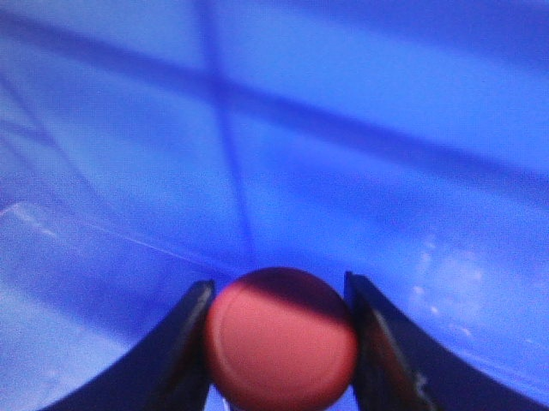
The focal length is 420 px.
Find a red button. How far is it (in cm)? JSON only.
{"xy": [280, 337], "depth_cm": 9.1}
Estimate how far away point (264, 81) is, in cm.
7.7
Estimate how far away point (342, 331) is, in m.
0.093
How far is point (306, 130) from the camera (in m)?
0.082
